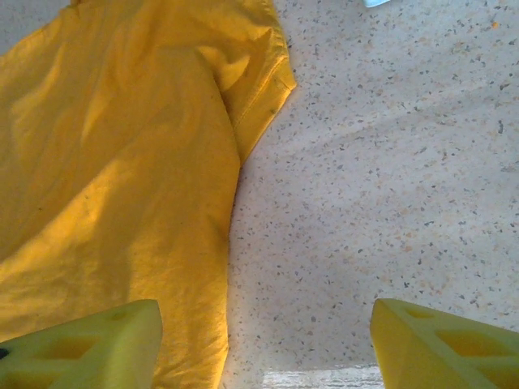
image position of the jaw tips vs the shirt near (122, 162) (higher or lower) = lower
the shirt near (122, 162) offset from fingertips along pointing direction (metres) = 0.208
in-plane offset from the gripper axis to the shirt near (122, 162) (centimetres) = left 13.1, then down 2.8
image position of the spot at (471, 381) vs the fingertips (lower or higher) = lower
